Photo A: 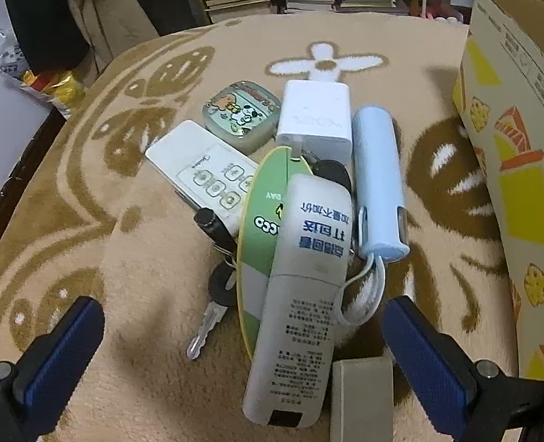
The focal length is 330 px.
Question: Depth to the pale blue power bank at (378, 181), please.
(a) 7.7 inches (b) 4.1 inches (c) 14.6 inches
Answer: (a) 7.7 inches

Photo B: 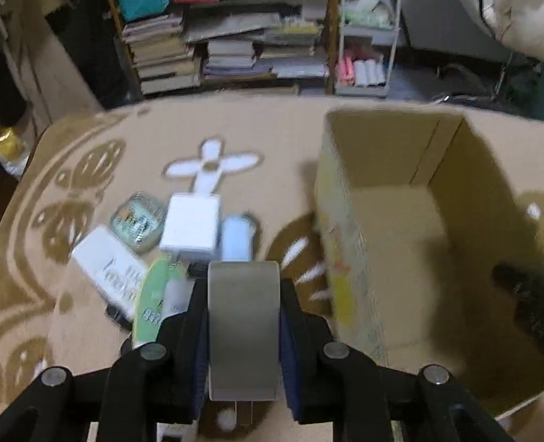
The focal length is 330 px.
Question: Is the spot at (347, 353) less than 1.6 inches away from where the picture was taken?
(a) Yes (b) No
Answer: (b) No

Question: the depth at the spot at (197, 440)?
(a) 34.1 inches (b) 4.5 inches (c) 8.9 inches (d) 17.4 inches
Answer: (c) 8.9 inches

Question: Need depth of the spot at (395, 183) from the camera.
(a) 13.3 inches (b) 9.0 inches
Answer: (a) 13.3 inches

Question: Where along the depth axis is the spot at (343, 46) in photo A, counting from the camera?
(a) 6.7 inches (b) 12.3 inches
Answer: (b) 12.3 inches

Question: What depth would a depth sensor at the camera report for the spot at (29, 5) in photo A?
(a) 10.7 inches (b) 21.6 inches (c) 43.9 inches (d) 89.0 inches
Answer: (b) 21.6 inches

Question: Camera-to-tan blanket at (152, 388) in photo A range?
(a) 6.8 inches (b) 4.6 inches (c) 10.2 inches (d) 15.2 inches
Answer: (a) 6.8 inches

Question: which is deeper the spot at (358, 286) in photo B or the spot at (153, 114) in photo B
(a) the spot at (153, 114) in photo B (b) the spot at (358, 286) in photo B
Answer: (a) the spot at (153, 114) in photo B

